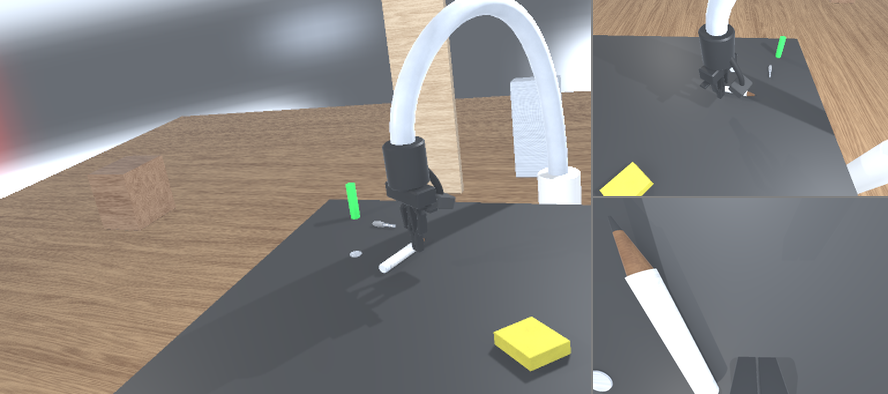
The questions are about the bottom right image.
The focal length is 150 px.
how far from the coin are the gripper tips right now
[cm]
15.8

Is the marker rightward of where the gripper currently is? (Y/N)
N.

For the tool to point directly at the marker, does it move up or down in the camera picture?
up

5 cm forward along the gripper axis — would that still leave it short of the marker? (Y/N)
N.

